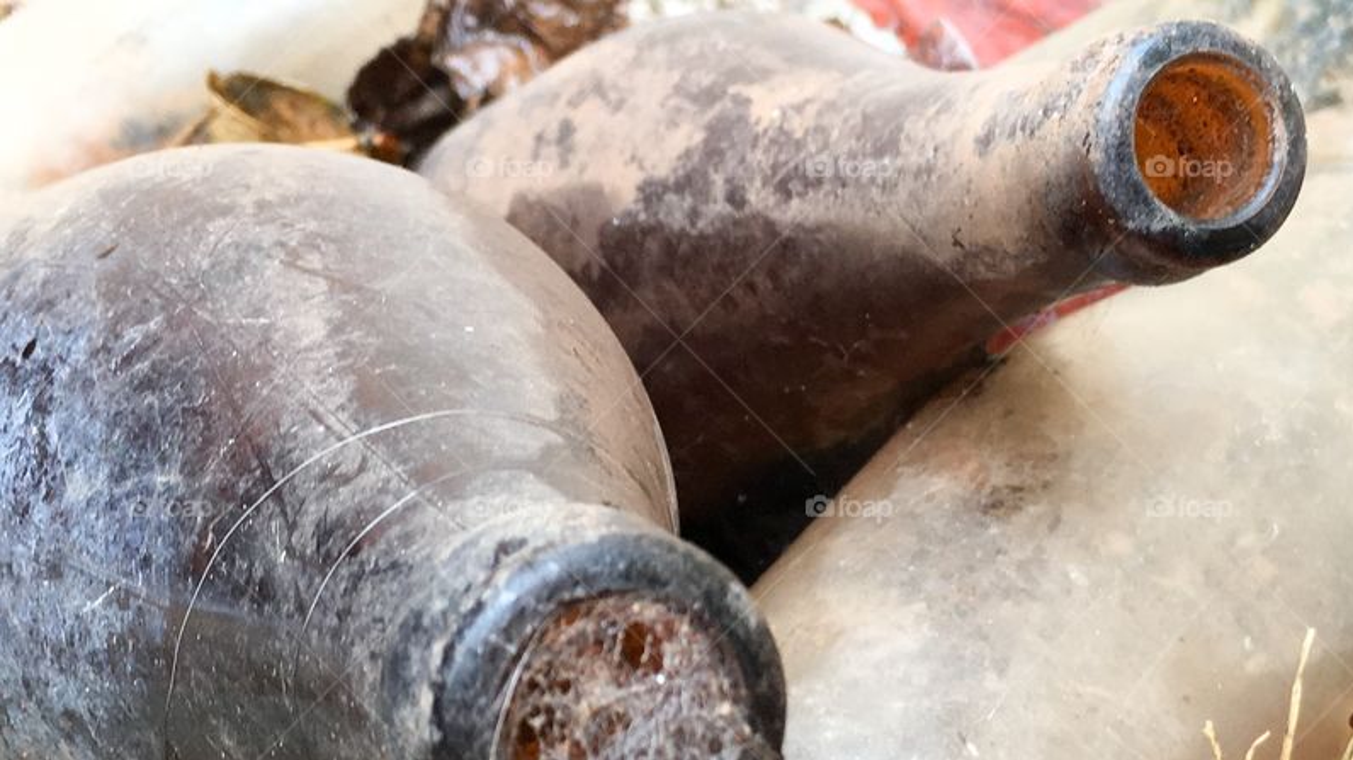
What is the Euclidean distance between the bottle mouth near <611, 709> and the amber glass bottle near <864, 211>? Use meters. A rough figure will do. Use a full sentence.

The direct distance between the bottle mouth near <611, 709> and the amber glass bottle near <864, 211> works out to 0.11 meters.

